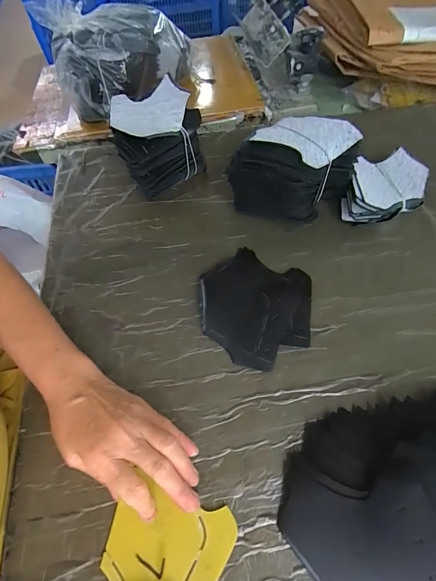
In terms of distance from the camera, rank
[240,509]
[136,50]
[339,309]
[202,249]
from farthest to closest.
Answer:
1. [136,50]
2. [202,249]
3. [339,309]
4. [240,509]

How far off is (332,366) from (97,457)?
0.796 ft

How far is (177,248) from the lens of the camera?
0.426 metres

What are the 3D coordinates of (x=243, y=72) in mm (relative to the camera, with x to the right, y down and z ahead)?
(56, -472, 682)

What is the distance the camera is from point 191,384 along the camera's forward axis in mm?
335

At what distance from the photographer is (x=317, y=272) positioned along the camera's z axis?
0.402 metres

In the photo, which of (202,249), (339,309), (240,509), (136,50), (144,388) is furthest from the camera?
(136,50)

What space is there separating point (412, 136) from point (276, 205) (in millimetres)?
289

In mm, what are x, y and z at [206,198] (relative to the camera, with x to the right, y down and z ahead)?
(-18, -139, 477)

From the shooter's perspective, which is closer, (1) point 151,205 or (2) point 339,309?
(2) point 339,309

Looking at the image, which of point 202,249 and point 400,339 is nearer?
point 400,339

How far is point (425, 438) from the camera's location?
0.269 meters

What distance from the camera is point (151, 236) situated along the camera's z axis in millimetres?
439

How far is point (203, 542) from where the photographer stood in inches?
10.32

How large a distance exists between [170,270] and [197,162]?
0.181 metres

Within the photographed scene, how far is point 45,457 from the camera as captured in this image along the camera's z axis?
29.6 centimetres

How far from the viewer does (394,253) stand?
1.368 ft

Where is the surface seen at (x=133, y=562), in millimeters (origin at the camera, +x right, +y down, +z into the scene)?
(-69, 221, 257)

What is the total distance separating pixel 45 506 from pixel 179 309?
0.224m

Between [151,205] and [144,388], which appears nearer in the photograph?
[144,388]

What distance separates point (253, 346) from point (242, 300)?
5.6 cm

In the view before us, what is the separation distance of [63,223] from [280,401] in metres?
0.377

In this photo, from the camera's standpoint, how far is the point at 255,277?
0.393 meters
